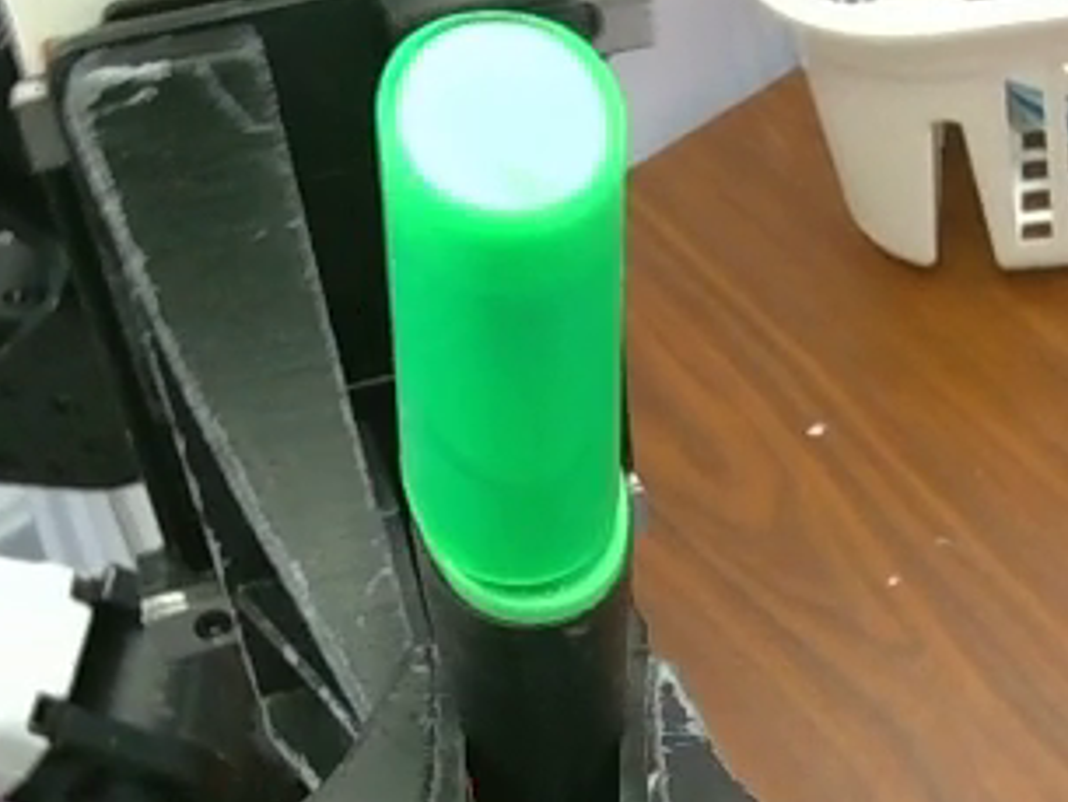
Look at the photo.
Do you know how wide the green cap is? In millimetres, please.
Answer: 15mm
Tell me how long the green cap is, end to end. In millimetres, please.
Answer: 43mm
